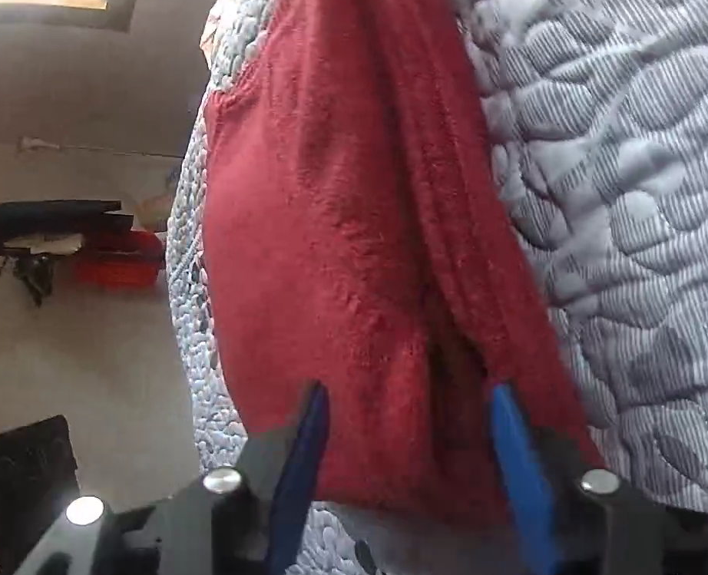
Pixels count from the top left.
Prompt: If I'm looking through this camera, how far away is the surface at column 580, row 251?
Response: around 148 mm

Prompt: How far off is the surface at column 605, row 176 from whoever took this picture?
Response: around 136 mm

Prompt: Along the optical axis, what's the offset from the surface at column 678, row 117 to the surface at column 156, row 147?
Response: around 2472 mm

